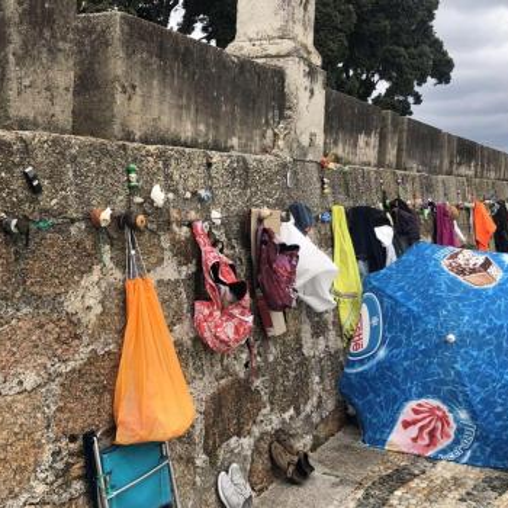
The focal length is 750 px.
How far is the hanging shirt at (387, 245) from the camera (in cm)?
535.2
